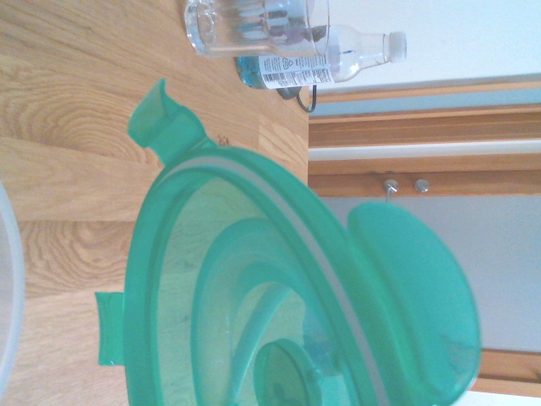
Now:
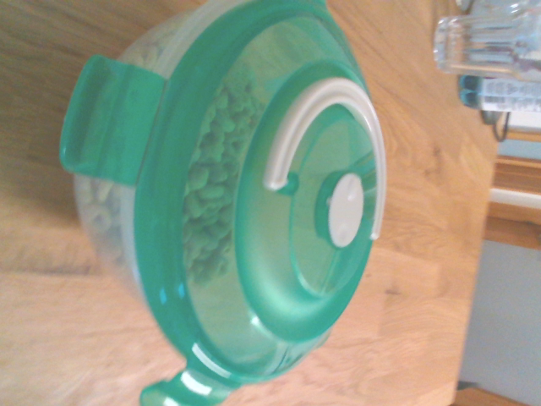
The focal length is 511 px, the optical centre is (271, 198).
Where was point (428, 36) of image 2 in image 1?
[175, 20]
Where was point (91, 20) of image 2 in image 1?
out of view
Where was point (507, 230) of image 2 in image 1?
[362, 183]
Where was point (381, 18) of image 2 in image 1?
[83, 11]
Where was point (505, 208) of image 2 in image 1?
[356, 163]
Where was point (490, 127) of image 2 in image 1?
[293, 100]
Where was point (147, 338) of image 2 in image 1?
out of view
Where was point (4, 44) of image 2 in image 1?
out of view
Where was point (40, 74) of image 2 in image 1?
out of view
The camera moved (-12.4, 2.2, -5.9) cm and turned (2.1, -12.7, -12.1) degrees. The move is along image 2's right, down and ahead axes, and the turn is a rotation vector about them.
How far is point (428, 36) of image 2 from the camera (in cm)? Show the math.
Same point in image 1: (175, 20)
Lens distortion: small
With the camera's turn undone = (175, 20) rotated by (-2.1, 12.7, 12.1) degrees = (326, 38)
Disparity in x = 326 - 428 = -102 px
Pixels from centre = 326 - 271 = 55 px
Depth = (focal length * move right - pixels from centre * move ahead) / disparity = (511 * (-12.4) - 55 * (-5.9)) / (-102) = (-6336.4 - (-324.5)) / (-102) = -6011.9 / (-102) = 58.9 cm
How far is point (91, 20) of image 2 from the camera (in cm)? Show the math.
Same point in image 1: out of view, so can't triangulate
Depth ~ 23.9 cm
